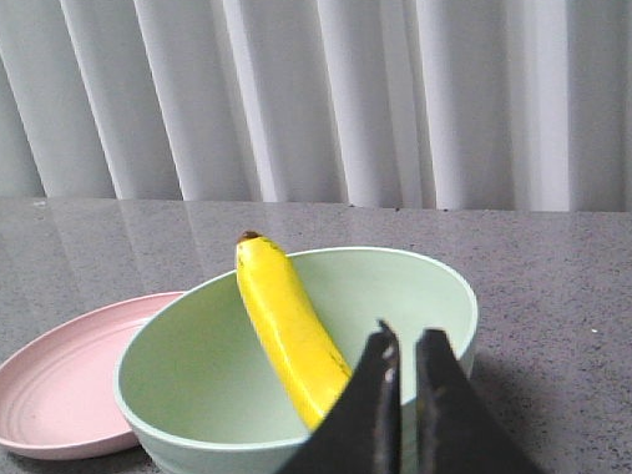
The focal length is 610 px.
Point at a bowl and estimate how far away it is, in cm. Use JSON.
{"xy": [202, 401], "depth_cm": 37.2}
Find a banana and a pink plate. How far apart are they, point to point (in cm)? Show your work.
Banana: at (311, 367), depth ≈ 36.5 cm
Pink plate: at (56, 411), depth ≈ 45.3 cm
Difference in the image plane ≈ 20.7 cm
Depth difference = 45.3 - 36.5 = 8.8 cm
Total distance = √(difference in the image plane² + depth difference²) = √(20.7² + 8.8²) = 22.5 cm
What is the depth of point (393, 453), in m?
0.080
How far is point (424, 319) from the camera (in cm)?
39.7
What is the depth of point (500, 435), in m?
0.078
